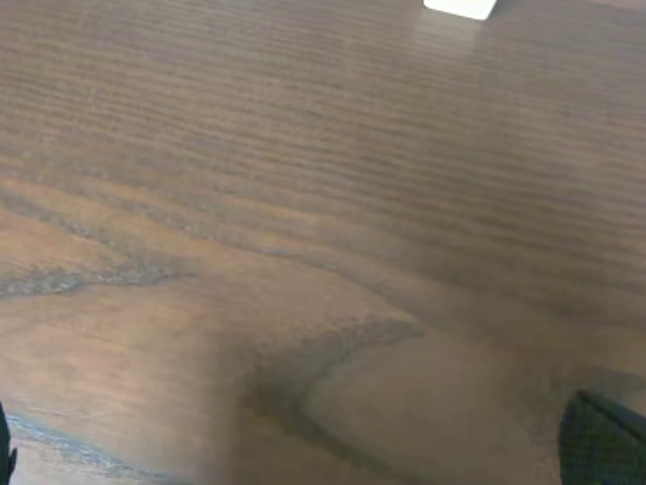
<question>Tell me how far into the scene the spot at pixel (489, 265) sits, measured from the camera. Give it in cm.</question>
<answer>21.0 centimeters</answer>
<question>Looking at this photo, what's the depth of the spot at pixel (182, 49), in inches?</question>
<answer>9.1 inches</answer>
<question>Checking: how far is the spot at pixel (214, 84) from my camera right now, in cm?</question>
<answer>22.7 centimeters</answer>
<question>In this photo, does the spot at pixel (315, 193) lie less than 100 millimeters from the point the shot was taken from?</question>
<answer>No</answer>
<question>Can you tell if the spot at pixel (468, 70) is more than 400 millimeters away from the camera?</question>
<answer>No</answer>
